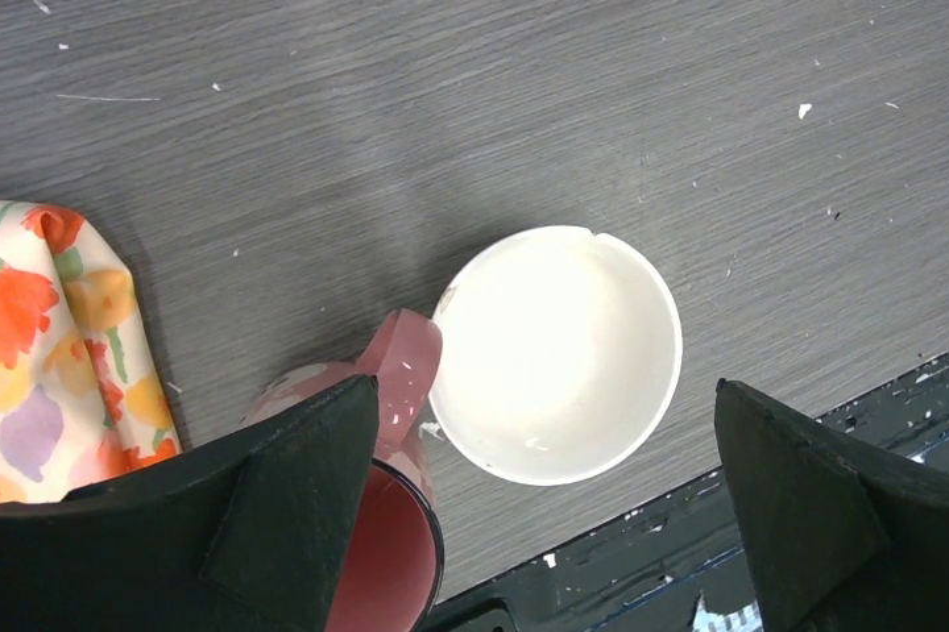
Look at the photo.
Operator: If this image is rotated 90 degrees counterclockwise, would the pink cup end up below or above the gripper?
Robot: Below.
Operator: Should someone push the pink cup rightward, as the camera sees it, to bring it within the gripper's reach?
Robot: Yes.
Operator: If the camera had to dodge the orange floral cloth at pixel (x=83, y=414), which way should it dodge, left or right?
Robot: Right.
